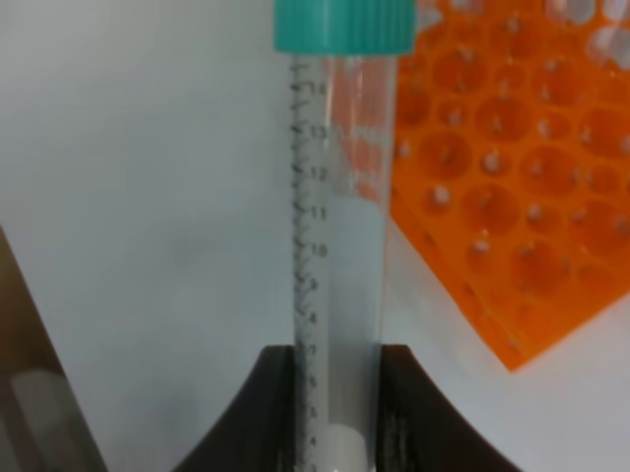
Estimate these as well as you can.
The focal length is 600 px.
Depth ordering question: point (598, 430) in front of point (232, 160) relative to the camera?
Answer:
yes
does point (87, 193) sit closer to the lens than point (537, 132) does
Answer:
no
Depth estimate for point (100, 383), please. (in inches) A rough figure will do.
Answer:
14
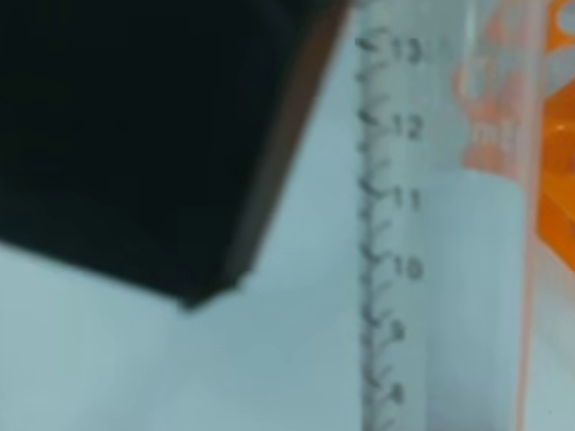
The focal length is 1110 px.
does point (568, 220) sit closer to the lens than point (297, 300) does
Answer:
yes
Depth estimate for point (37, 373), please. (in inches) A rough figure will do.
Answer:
16
